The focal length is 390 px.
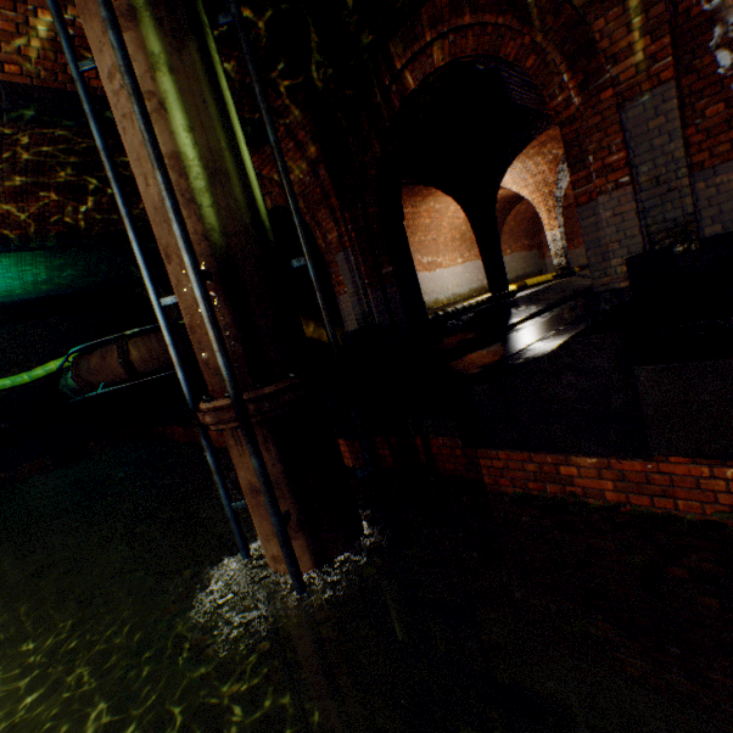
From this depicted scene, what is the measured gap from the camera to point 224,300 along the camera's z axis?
128 inches

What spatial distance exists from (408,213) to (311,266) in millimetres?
12547

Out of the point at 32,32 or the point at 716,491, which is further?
the point at 32,32

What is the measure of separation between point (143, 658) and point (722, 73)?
13.8m

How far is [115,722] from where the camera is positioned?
304 inches

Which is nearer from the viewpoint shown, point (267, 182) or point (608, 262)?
point (608, 262)

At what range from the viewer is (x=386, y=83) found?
19.8 feet

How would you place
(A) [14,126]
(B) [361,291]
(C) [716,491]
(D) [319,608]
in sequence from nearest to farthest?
(C) [716,491] → (D) [319,608] → (A) [14,126] → (B) [361,291]

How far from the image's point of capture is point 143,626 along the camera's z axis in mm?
10231

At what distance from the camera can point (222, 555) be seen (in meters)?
11.3

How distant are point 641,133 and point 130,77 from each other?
468 cm

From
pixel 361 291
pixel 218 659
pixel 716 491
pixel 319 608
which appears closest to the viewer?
pixel 716 491

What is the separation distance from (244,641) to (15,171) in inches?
383

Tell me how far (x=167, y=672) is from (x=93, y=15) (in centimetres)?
1089

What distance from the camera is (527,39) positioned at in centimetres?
465

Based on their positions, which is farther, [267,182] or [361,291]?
[267,182]

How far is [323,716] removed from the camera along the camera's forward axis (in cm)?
390

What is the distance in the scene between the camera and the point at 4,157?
612 centimetres

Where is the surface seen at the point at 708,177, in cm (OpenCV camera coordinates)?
(345, -191, 387)

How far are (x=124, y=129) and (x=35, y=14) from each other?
6.99 feet

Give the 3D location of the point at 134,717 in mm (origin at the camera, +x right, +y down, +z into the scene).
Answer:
(-4523, 6859, 7674)

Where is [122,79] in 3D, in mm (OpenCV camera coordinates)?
(-1904, -2243, 3083)

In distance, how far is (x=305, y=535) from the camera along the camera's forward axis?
11.5 ft
